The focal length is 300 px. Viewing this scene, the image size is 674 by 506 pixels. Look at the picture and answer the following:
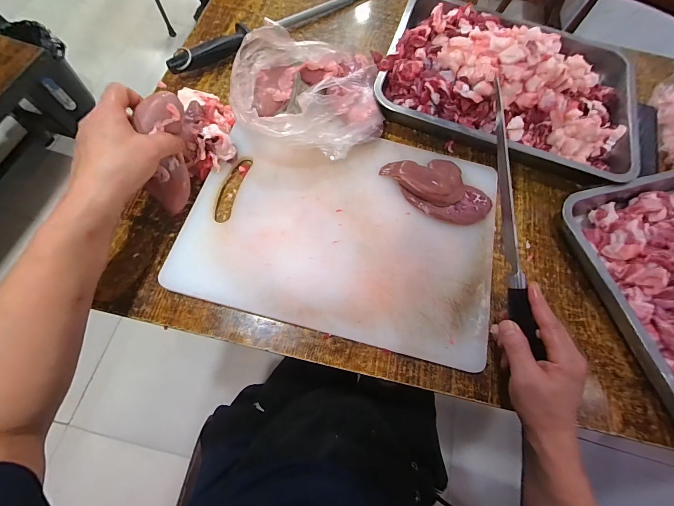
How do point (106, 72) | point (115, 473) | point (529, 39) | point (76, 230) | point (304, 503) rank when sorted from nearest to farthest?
point (76, 230) < point (304, 503) < point (529, 39) < point (115, 473) < point (106, 72)

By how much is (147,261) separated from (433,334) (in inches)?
13.95

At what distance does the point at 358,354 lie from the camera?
347 millimetres

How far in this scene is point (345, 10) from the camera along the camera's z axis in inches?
21.78

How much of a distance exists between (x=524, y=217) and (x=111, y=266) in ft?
1.813

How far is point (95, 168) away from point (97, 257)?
82 millimetres

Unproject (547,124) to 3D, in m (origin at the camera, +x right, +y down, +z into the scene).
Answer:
(0.305, -0.186, 0.434)

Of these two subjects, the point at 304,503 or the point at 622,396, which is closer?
the point at 304,503

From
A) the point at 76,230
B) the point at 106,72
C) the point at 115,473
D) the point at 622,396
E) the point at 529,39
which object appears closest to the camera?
the point at 76,230

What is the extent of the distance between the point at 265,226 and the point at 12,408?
0.888 ft

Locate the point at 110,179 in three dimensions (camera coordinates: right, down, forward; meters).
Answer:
(-0.208, -0.068, 0.274)

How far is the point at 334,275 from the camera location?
360mm

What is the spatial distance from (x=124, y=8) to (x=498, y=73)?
2.012 m

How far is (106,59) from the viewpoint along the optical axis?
1.419 metres

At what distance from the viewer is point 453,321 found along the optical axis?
1.171 feet

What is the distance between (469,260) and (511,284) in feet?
0.222

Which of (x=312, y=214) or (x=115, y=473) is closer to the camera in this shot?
(x=312, y=214)

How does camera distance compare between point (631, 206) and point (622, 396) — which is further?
point (631, 206)

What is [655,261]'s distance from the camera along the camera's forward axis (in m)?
0.360

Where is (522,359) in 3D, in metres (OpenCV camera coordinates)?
(0.186, 0.107, 0.300)

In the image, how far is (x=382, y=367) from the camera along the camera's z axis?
1.128 feet

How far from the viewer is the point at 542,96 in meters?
0.418

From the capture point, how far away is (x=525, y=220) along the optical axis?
1.417ft
